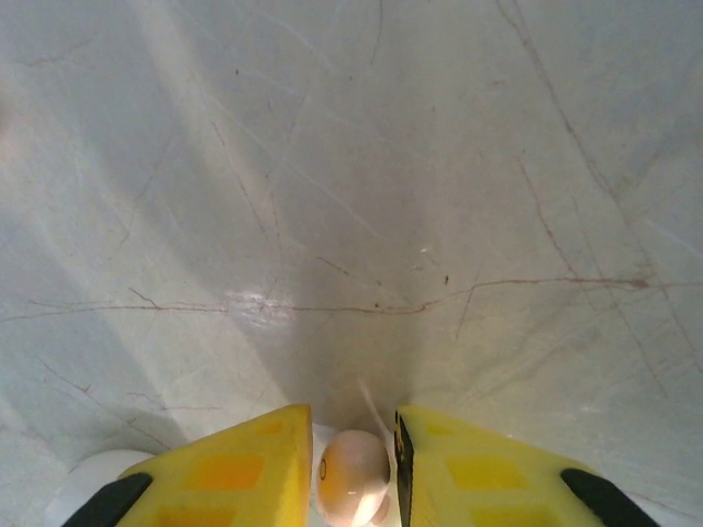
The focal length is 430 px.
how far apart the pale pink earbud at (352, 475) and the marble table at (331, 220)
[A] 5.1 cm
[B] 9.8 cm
A
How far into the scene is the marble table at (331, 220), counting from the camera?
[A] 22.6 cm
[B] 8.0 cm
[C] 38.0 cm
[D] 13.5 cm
B
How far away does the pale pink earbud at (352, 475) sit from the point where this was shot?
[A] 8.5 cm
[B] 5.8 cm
A
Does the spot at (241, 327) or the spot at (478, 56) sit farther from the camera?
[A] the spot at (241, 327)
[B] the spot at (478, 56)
A
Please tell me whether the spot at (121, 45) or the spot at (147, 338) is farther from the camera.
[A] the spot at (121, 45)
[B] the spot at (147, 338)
B
